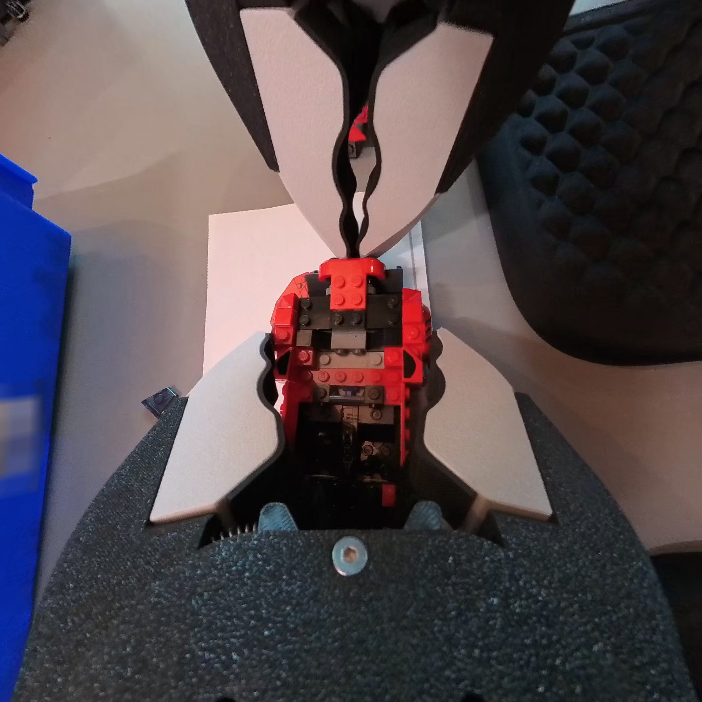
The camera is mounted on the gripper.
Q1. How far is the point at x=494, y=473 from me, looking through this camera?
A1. 6.7 cm

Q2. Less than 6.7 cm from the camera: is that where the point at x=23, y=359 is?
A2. No

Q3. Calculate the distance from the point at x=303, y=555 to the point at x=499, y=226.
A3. 16.1 cm

